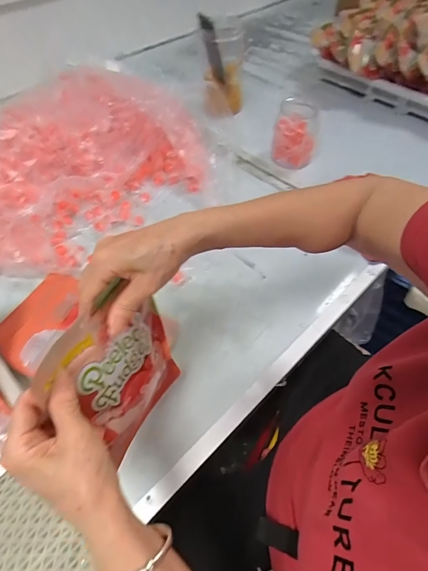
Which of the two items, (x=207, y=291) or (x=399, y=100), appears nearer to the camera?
(x=207, y=291)

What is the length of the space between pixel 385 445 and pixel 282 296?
15.10 inches

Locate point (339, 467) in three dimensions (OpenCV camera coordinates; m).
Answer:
(0.103, 0.149, 0.276)

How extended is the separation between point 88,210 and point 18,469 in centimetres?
55.5

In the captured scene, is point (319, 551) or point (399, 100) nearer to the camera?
point (319, 551)

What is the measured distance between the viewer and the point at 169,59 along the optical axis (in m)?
1.168

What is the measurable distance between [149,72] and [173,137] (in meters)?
0.503

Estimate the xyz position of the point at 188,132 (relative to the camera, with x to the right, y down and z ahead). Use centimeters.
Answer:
(-5.6, -34.6, 75.8)

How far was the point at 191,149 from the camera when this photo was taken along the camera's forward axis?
2.397 feet

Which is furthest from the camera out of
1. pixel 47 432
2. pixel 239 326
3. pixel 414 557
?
pixel 239 326

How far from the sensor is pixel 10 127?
694 mm

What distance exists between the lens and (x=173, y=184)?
0.763m

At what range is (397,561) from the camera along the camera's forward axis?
18.8 centimetres

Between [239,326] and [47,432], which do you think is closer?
[47,432]

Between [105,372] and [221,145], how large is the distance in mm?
653

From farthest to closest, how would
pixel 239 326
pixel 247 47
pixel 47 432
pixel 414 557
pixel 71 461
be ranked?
pixel 247 47 > pixel 239 326 > pixel 47 432 > pixel 71 461 > pixel 414 557

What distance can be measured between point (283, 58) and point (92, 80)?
71.1 centimetres

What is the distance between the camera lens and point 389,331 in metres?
0.996

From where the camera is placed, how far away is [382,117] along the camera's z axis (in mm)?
952

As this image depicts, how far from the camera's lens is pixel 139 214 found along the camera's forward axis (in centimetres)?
71.1

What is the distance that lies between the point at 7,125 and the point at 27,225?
264 mm

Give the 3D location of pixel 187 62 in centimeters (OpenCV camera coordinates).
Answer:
(-9.2, -76.8, 115.7)

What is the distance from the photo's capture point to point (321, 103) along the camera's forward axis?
101.1 cm
